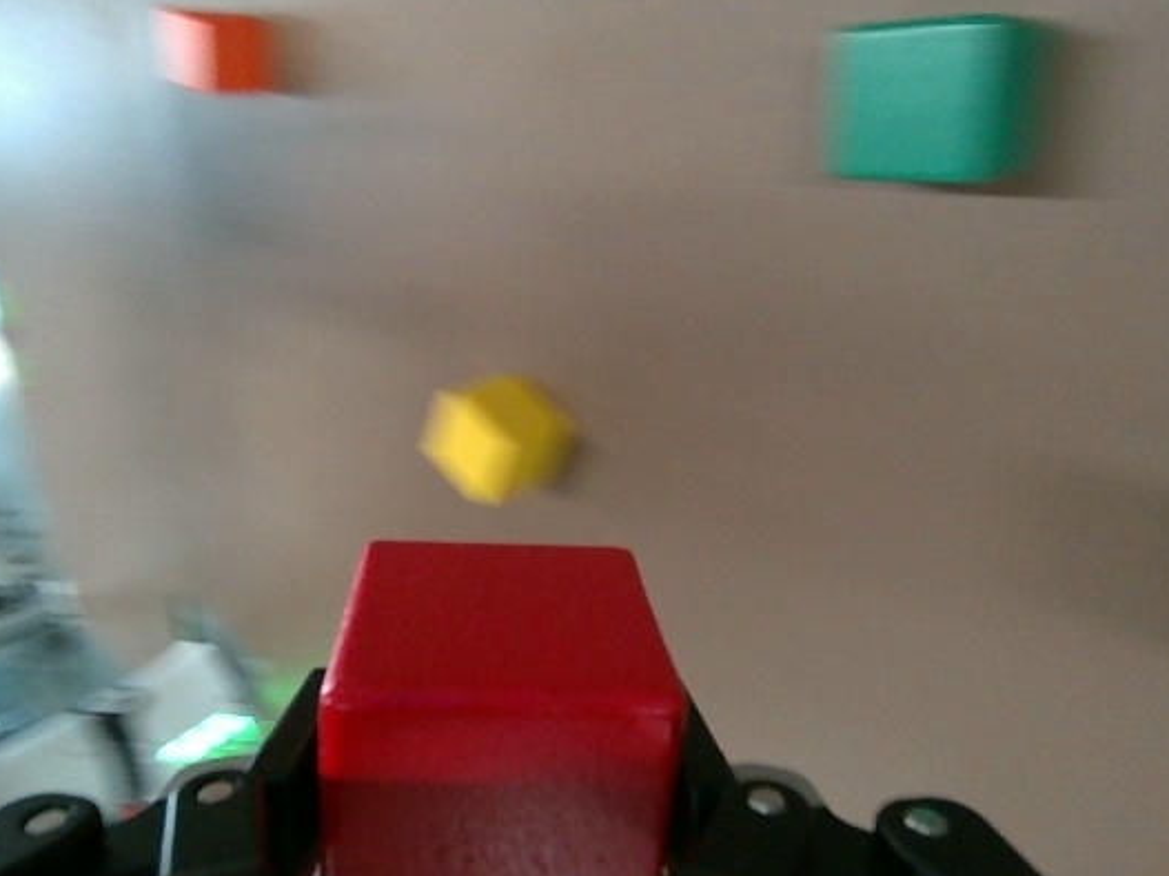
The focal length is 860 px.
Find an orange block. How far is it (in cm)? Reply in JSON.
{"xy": [209, 52], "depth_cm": 56.0}
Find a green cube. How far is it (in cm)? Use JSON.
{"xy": [934, 100], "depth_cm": 25.8}
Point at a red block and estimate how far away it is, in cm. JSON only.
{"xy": [504, 695], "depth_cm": 11.3}
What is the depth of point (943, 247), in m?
0.318
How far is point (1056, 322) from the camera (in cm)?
29.9
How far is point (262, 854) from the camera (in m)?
0.101
